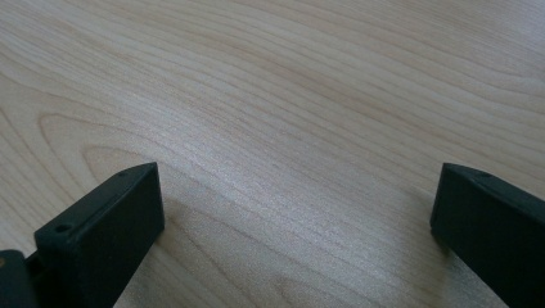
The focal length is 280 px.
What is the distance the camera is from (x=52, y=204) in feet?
0.328

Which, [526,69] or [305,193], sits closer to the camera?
[305,193]

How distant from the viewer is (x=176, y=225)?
0.096 meters

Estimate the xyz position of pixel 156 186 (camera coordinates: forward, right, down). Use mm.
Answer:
(80, -33, 9)

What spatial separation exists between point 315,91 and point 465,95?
0.065 metres

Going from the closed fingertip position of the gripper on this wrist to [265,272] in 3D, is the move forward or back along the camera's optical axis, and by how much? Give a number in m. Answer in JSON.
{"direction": "back", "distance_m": 0.023}

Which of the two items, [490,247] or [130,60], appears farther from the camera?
[130,60]

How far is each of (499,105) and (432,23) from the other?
53 mm

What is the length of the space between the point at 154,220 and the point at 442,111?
0.387 feet

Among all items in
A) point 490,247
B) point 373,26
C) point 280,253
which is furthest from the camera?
point 373,26

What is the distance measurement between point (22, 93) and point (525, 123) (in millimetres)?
215

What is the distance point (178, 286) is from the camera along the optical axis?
0.088 metres

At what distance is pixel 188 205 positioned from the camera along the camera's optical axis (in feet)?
0.326

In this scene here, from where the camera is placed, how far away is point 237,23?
0.141m

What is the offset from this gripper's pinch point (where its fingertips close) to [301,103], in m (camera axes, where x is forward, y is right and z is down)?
(0.006, 0.004, -0.030)

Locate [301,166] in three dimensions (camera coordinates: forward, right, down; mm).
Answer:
(106, 11, 4)

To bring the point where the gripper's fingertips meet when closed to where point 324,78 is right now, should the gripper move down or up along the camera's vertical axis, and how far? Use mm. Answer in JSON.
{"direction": "up", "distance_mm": 42}

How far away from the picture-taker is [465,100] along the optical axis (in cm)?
11.9

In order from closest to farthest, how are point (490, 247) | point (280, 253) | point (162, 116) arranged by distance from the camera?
1. point (490, 247)
2. point (280, 253)
3. point (162, 116)

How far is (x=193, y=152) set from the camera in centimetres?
10.9

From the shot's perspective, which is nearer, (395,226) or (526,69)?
(395,226)

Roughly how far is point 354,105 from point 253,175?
0.171 ft

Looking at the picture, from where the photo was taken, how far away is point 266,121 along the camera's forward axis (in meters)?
0.115

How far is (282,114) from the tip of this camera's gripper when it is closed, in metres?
0.025

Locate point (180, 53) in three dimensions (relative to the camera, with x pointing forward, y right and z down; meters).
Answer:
(0.132, -0.043, -0.048)

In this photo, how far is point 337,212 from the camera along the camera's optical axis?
9.8 cm

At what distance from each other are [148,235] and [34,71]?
4.30 inches
